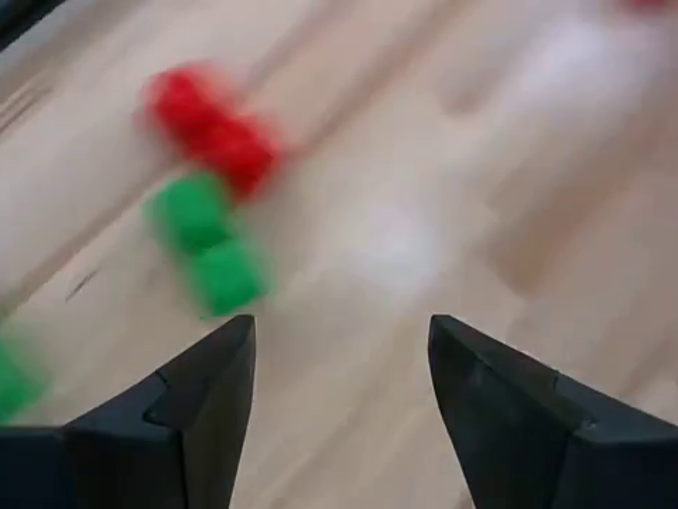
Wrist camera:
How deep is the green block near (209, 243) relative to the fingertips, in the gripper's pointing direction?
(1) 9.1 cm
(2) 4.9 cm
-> 1
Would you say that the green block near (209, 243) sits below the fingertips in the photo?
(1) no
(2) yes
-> 1
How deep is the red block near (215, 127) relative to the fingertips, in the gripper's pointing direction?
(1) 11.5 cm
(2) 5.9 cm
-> 1
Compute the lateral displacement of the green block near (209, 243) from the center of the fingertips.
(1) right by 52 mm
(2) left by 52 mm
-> 2
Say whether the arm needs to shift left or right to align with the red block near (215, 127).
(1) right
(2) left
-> 2
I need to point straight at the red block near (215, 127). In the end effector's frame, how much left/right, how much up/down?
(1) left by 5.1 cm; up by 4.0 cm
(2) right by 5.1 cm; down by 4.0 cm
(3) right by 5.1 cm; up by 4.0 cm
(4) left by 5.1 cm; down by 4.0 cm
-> 1
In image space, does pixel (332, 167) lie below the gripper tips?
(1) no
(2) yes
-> 1
